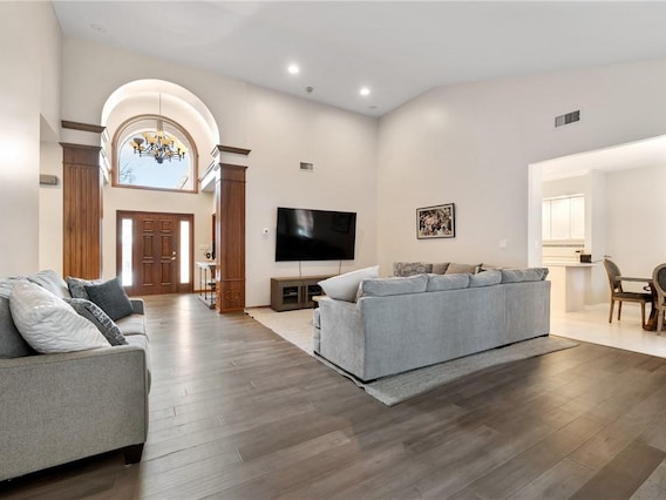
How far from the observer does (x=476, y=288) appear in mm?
3462

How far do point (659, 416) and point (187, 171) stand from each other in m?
9.34

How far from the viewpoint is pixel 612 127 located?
3974 mm

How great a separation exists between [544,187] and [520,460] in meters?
7.29

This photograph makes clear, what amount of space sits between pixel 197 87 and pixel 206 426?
18.2 feet

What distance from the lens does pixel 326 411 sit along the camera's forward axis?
2.34 m

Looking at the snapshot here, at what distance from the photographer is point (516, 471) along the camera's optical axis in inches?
67.1

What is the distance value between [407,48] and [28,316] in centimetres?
516

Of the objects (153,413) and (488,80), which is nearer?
(153,413)

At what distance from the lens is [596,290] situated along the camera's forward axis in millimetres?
6551

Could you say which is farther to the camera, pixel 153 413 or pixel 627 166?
pixel 627 166

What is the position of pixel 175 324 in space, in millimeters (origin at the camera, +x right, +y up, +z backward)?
(-2385, -1127, -4984)

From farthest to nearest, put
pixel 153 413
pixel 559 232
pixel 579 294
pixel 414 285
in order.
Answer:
pixel 559 232
pixel 579 294
pixel 414 285
pixel 153 413

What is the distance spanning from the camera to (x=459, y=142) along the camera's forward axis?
5.85 metres

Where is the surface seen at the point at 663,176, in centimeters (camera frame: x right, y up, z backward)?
(610, 135, -598)

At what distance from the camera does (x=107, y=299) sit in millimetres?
3131

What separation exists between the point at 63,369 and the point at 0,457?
42 cm

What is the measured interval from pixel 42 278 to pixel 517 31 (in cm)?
542

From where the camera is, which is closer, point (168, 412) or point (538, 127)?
point (168, 412)

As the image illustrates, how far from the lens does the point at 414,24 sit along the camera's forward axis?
4087 millimetres

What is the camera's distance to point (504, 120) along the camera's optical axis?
203 inches

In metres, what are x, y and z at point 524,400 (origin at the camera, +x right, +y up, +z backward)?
(1.47, -1.15, -2.49)

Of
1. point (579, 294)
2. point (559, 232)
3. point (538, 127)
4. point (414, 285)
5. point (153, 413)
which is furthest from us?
point (559, 232)
